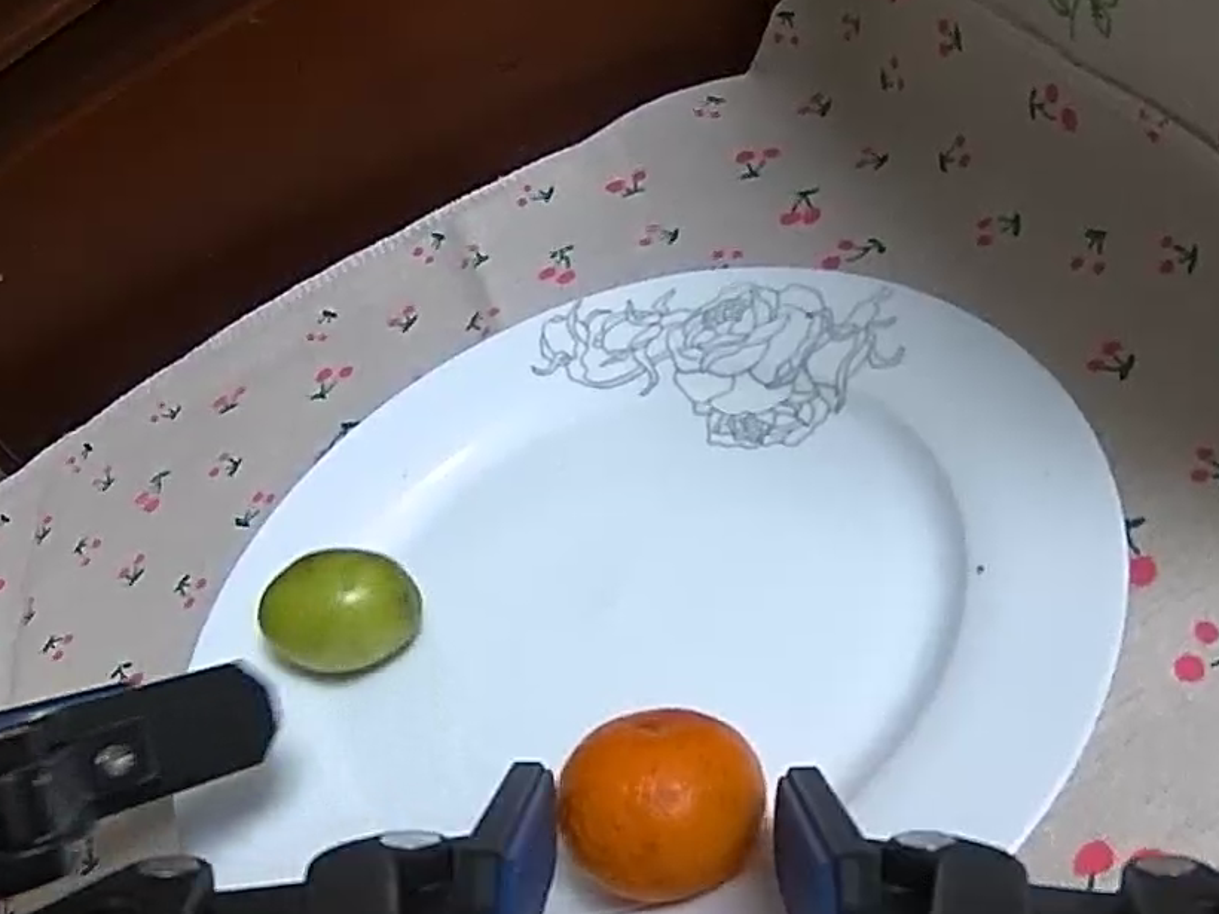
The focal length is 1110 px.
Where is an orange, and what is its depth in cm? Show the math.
Pixel: (663, 801)
Edge pixels: (657, 708), (669, 906)
Size in pixels = sqrt((669 - 657)^2 + (906 - 708)^2) = 198 px
Real size: about 3.1 cm
Distance from the camera = focal length * real size / size in pixels = 1110 * 3.1 / 198 = 17.4 cm
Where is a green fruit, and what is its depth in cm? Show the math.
Pixel: (339, 611)
Edge pixels: (339, 549), (339, 681)
Size in pixels = 681 - 549 = 132 px
Real size: about 2.9 cm
Distance from the camera = focal length * real size / size in pixels = 1110 * 2.9 / 132 = 24.4 cm
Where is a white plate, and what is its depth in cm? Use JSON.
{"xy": [1025, 575], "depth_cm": 19.2}
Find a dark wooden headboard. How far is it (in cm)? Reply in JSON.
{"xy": [370, 26], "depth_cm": 35.0}
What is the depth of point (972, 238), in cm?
27.6
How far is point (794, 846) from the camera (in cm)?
12.4
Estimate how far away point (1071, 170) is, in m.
0.254
